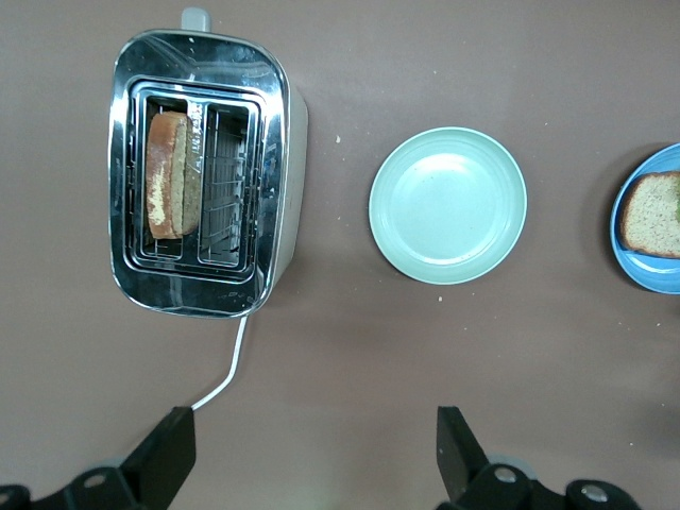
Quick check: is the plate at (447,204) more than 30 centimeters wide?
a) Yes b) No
b)
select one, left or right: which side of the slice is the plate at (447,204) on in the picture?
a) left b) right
a)
